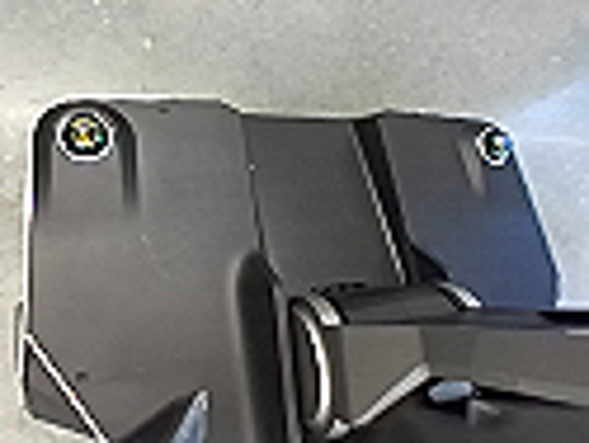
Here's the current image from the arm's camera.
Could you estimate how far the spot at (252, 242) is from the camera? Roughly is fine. 454mm
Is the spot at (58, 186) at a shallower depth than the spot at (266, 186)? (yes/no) yes
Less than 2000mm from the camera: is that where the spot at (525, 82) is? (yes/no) yes
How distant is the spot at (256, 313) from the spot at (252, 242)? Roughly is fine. 77mm
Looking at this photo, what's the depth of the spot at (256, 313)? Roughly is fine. 417mm
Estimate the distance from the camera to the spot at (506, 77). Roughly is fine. 1141mm
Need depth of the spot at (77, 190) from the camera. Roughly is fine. 411mm
